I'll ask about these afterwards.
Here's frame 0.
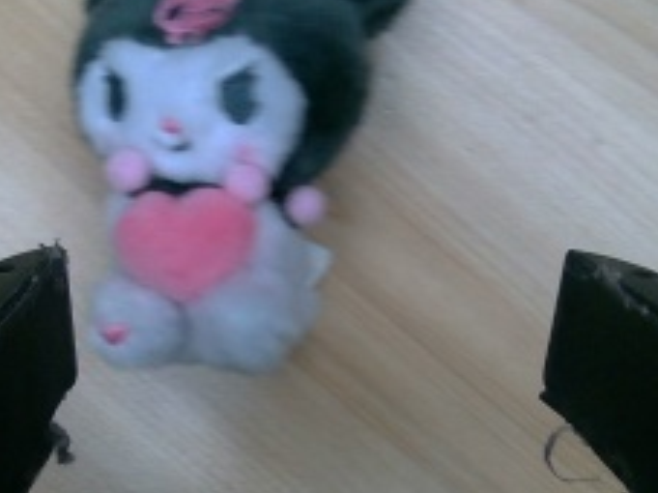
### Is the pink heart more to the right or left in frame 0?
Left.

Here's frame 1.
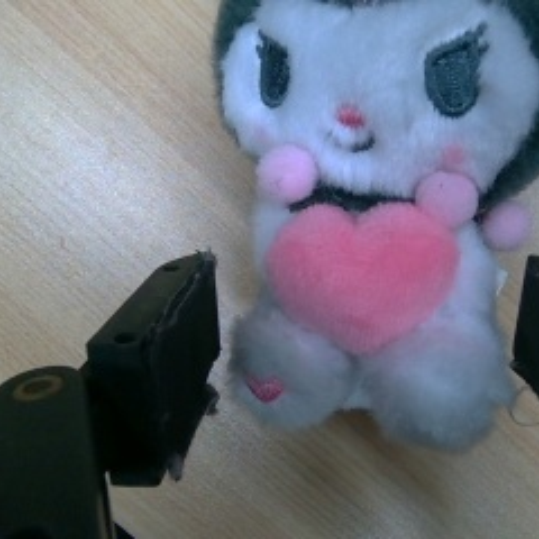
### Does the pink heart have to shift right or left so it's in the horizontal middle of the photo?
Left.

